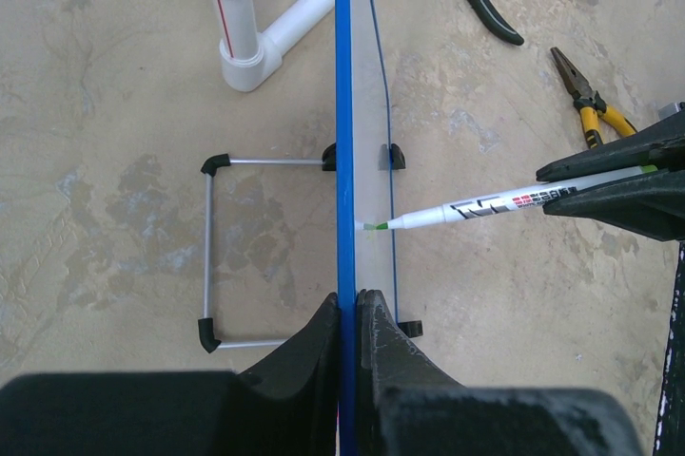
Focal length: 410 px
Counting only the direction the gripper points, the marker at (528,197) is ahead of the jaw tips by 0.059 metres.
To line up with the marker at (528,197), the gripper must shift right.
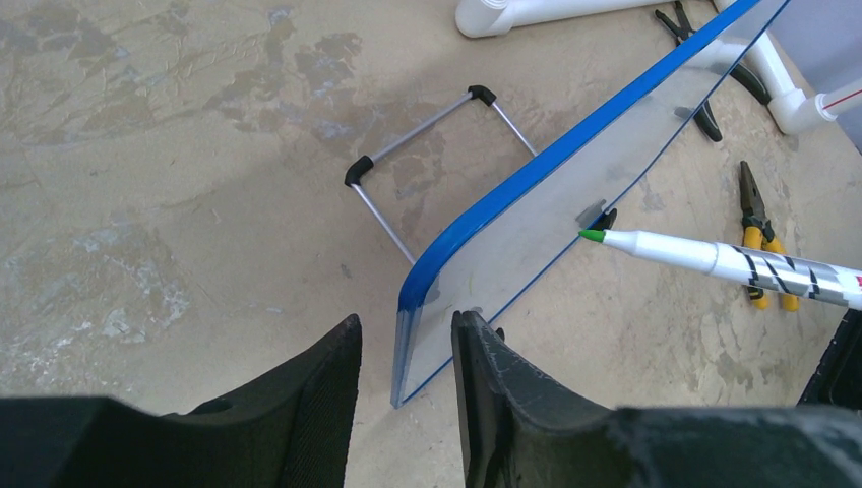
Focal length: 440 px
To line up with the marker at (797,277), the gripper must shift right.
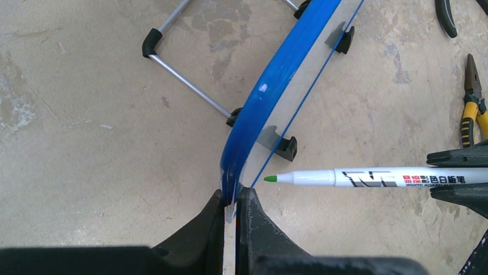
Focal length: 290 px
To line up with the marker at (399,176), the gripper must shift right.
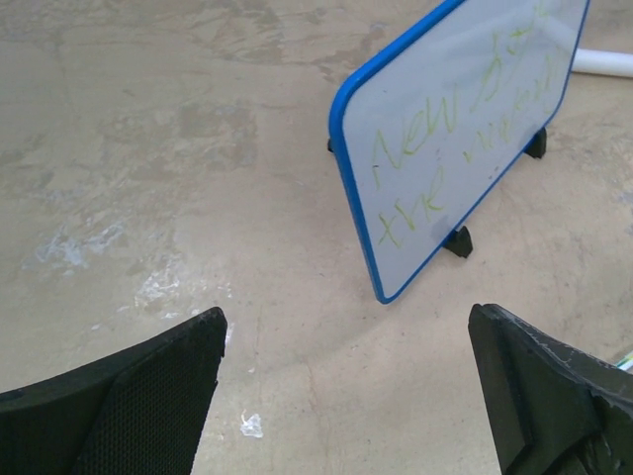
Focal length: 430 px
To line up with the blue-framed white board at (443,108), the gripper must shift right.
